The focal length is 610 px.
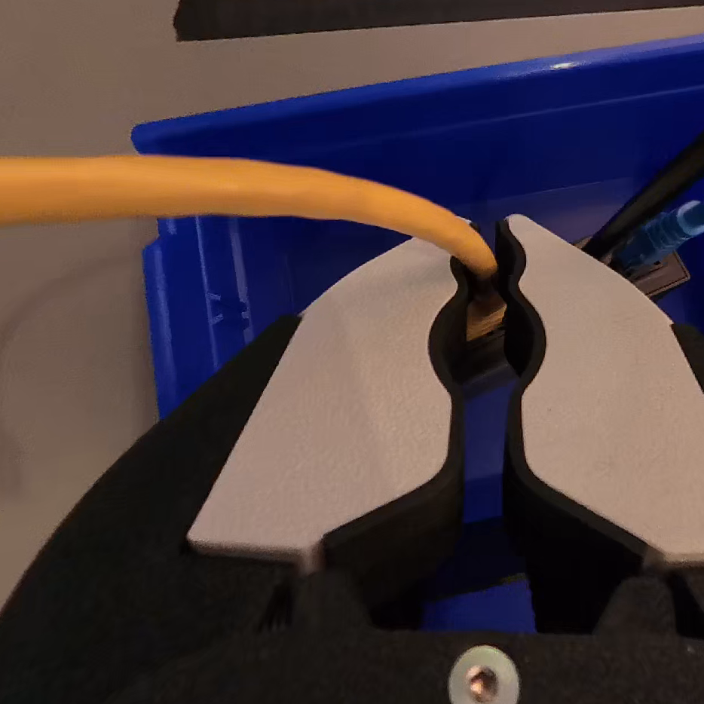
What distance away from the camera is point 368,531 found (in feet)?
0.230

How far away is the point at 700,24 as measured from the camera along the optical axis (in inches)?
9.83

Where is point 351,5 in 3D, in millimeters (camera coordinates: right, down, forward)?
(0, -166, 277)

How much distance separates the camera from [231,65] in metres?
0.284

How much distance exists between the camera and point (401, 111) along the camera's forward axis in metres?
0.177

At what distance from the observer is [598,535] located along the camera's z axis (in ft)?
0.213

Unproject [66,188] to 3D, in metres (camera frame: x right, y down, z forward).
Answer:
(-0.022, -0.014, 0.054)

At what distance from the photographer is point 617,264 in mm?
146

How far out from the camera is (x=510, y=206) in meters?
0.259

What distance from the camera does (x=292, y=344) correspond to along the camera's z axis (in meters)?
0.096

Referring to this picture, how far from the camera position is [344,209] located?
71 millimetres
